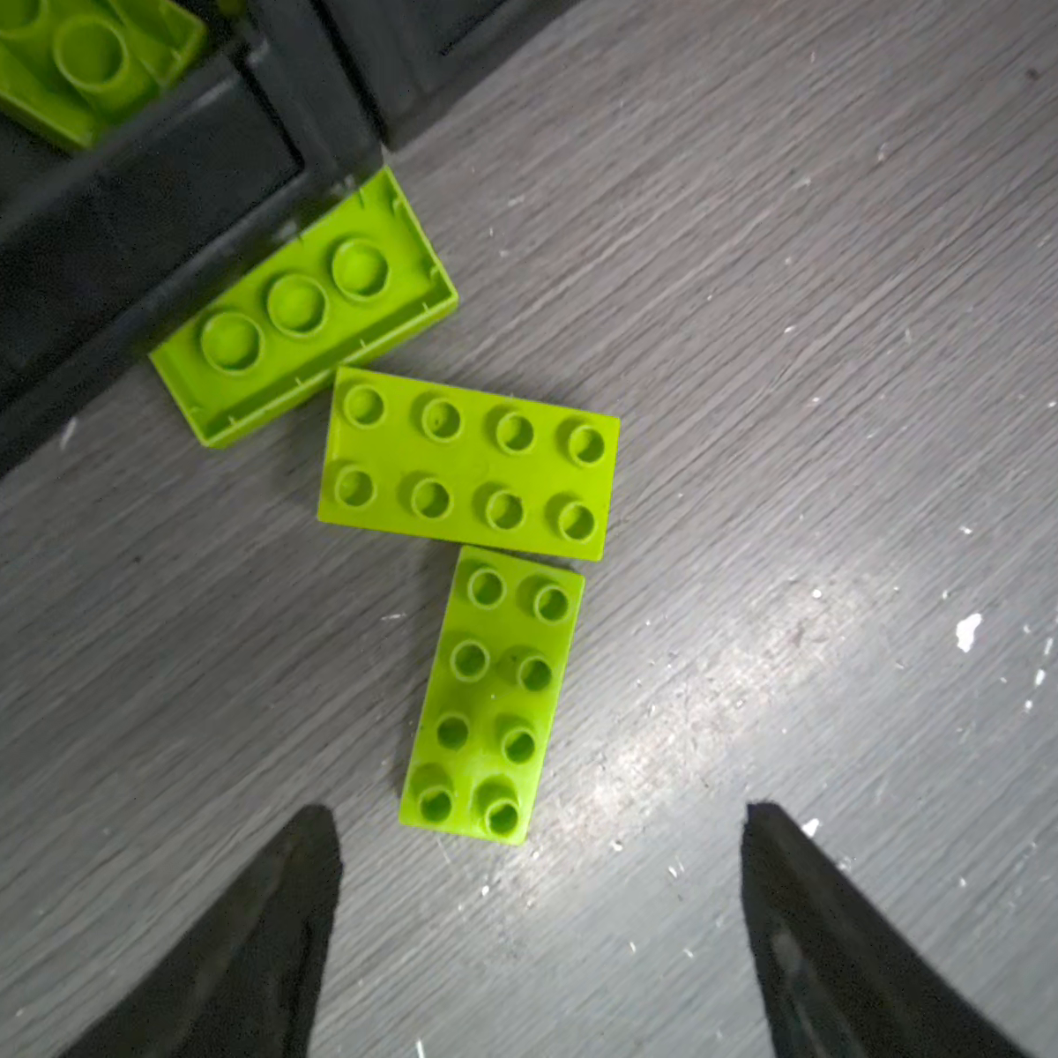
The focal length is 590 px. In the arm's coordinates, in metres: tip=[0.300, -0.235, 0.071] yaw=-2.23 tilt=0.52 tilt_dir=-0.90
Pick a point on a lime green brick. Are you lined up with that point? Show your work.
Lime green brick: at (509, 626)
Spot straight below the gripper: (498, 742)
Offset right in the image ≈ 0.003 m
Offset up in the image ≈ 0.026 m
Image right, in the arm's axes = (cos(yaw), sin(yaw)) = (cos(-2.23), sin(-2.23)) = (-0.612, -0.790)
Image up, in the arm's axes = (-sin(yaw), cos(yaw)) = (0.790, -0.612)
Move = offset right * image right + offset up * image up = 0.003 * (-0.612, -0.790) + 0.026 * (0.790, -0.612) = (0.019, -0.018) m
New position = tip + move = (0.300, -0.235) + (0.019, -0.018) = (0.319, -0.253) m
Length of the move = sqrt(0.019^2 + (-0.018)^2) = 0.026 m
Lined up (within 0.02 m)? 0.026 >= 0.02, so no
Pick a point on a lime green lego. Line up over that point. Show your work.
Lime green lego: at (350, 288)
Spot straight below the gripper: (498, 742)
Offset right in the image ≈ -0.034 m
Offset up in the image ≈ 0.099 m
Image right, in the arm's axes = (cos(yaw), sin(yaw)) = (cos(-2.23), sin(-2.23)) = (-0.612, -0.790)
Image up, in the arm's axes = (-sin(yaw), cos(yaw)) = (0.790, -0.612)
Move = offset right * image right + offset up * image up = -0.034 * (-0.612, -0.790) + 0.099 * (0.790, -0.612) = (0.099, -0.034) m
New position = tip + move = (0.300, -0.235) + (0.099, -0.034) = (0.399, -0.269) m
Length of the move = sqrt(0.099^2 + (-0.034)^2) = 0.105 m
Lined up before the move (within 0.02 m)? 0.105 >= 0.02, so no
